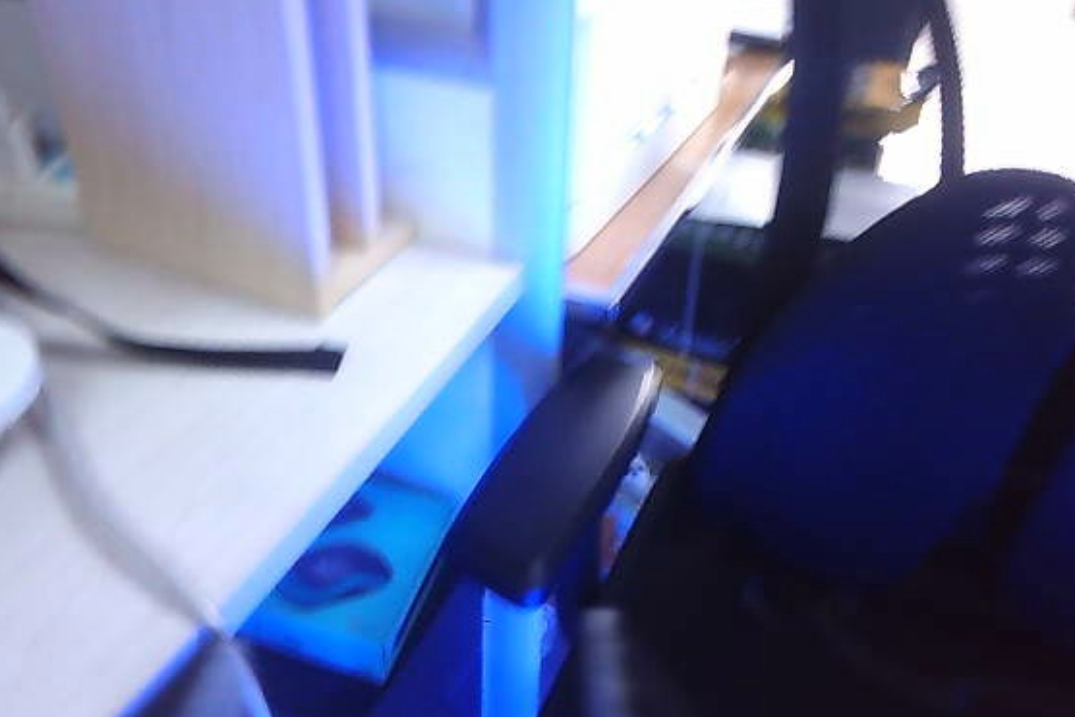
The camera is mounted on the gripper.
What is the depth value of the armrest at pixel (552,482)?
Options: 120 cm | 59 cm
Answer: 59 cm
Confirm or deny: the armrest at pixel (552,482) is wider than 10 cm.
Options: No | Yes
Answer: No
